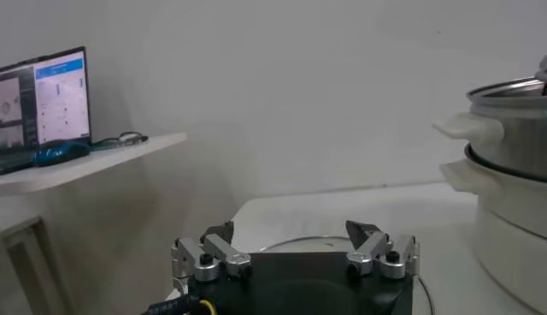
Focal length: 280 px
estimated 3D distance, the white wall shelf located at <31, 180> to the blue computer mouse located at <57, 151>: 128 mm
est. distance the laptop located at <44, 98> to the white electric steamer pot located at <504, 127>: 951 mm
